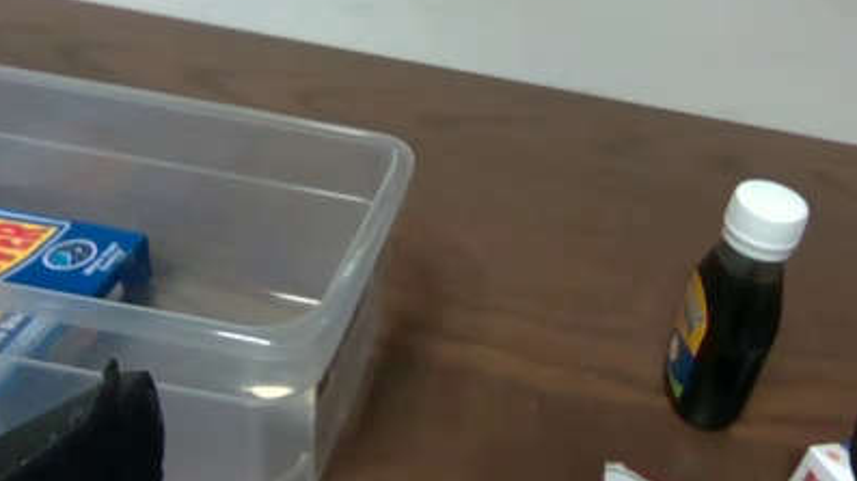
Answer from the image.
Operator: Is the bottle at 730,311 left or right of the gripper, and by how much? Round it. Answer in a sentence.
Robot: That's 0.09m to the right.
Operator: Is the white cap at 767,212 left or right of the gripper, and by how much? Round it. Answer in a sentence.
Robot: That's 0.10m to the right.
Operator: Is the container at 260,193 left or right of the gripper, and by how much? Round it. Answer in a sentence.
Robot: That's 0.11m to the left.
